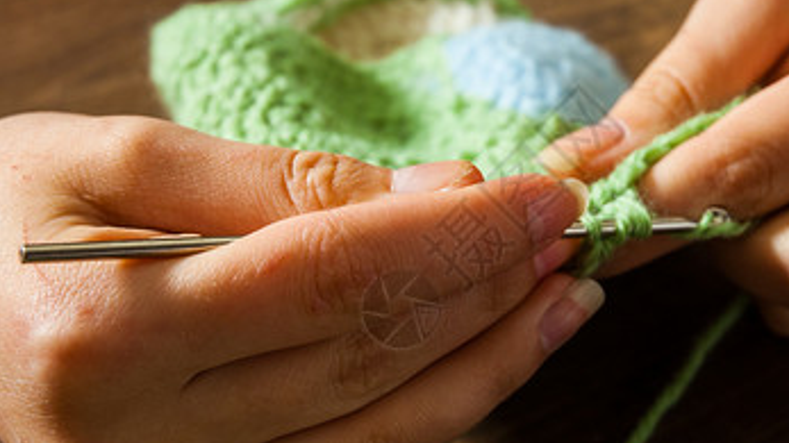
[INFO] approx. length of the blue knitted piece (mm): 47
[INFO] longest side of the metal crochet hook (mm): 132
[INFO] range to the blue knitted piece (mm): 376
